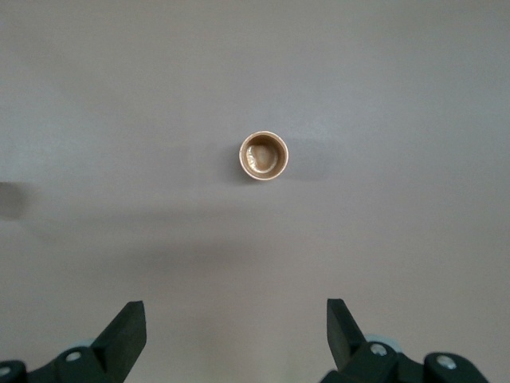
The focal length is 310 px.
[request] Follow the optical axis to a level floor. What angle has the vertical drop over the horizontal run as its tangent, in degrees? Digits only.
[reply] 84
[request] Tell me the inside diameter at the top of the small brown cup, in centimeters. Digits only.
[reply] 7.2
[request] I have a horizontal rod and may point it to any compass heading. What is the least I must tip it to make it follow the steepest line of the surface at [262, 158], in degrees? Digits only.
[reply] 12
